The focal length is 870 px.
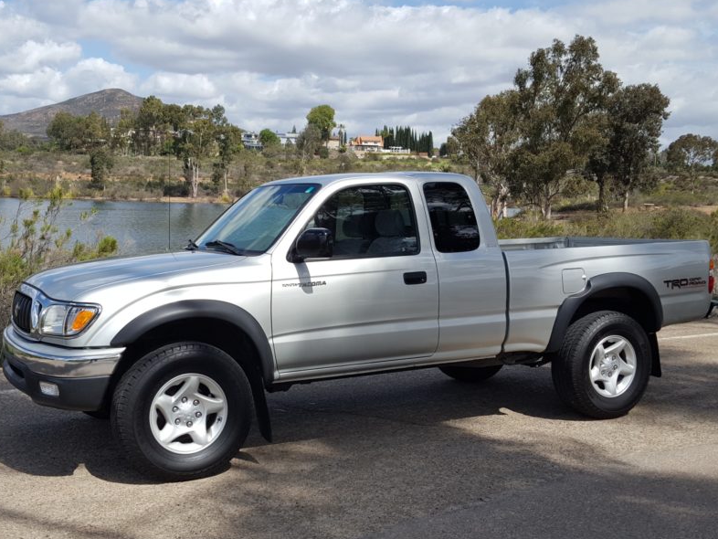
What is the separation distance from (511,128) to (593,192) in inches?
912

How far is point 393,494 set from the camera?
5.09 meters

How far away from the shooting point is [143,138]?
91.7 ft

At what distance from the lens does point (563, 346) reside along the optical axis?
676cm

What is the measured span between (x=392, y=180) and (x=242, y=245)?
3.95 feet

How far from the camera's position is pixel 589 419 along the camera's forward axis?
695 cm

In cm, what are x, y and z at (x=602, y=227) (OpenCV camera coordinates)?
(609, -106, 2196)

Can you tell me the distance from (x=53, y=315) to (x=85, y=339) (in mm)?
293

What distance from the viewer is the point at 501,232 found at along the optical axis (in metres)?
18.3

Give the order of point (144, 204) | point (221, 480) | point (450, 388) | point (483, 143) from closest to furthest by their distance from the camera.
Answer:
point (221, 480) → point (450, 388) → point (144, 204) → point (483, 143)

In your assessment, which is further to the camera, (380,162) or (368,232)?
(380,162)

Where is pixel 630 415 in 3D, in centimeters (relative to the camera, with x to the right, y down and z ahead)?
(220, 118, 710)

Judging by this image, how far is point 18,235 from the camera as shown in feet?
38.6

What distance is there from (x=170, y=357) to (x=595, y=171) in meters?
55.3

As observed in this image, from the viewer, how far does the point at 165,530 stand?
4494 millimetres

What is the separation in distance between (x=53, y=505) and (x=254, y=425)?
203 cm

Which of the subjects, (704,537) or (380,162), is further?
(380,162)

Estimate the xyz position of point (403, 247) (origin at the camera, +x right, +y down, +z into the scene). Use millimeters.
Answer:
(314, -159, 6185)

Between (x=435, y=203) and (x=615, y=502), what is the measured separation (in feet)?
8.11

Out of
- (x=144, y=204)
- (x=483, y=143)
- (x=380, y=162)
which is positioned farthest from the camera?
(x=380, y=162)

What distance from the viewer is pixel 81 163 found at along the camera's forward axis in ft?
90.5

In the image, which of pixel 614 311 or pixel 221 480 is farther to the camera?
pixel 614 311

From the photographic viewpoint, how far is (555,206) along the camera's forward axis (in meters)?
65.4
